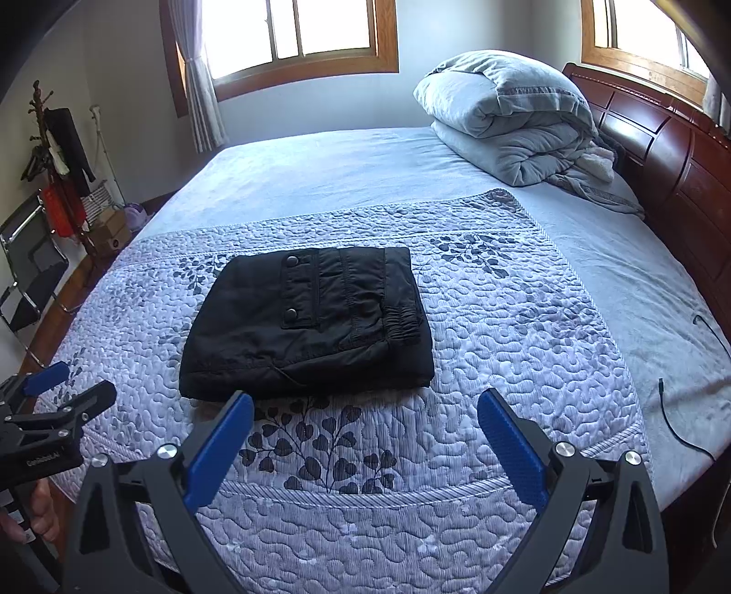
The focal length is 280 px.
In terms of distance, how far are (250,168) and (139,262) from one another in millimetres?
659

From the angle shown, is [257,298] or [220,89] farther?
[220,89]

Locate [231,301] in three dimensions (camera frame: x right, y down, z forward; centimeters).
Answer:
(-19.1, -1.4, 36.9)

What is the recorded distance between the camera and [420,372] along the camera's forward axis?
0.326 meters

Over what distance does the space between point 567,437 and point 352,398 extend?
0.298m

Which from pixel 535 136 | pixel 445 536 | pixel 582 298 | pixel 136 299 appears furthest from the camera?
pixel 535 136

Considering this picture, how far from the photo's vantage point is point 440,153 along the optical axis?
0.986m

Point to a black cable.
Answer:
(666,419)

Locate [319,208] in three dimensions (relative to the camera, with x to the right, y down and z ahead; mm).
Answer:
(-128, -287, 741)

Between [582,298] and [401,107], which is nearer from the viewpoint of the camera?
[582,298]

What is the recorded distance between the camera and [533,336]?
0.381 meters

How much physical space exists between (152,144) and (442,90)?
7.565ft

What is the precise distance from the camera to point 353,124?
1692mm

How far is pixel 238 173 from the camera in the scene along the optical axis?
1.021 m

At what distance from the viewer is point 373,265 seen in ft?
1.232

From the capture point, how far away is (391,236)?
60.9cm

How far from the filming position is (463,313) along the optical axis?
42.6 cm

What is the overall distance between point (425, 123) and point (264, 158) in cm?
125.8

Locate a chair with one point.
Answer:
[32, 270]
